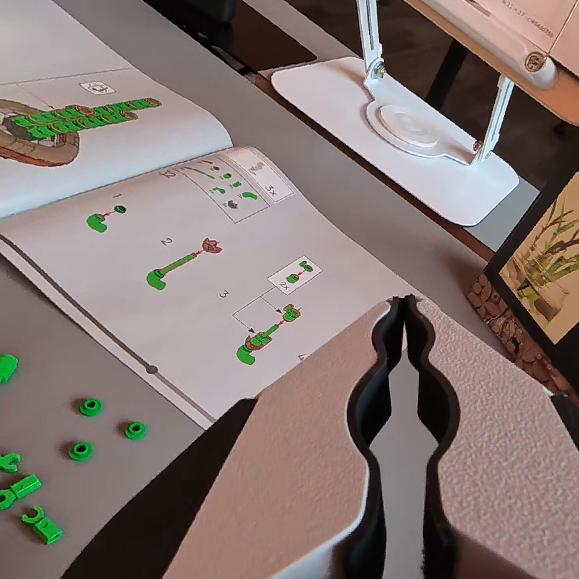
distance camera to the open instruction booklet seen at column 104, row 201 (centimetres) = 32
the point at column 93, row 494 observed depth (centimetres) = 21
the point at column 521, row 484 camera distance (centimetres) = 7
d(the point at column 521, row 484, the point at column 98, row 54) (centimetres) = 44
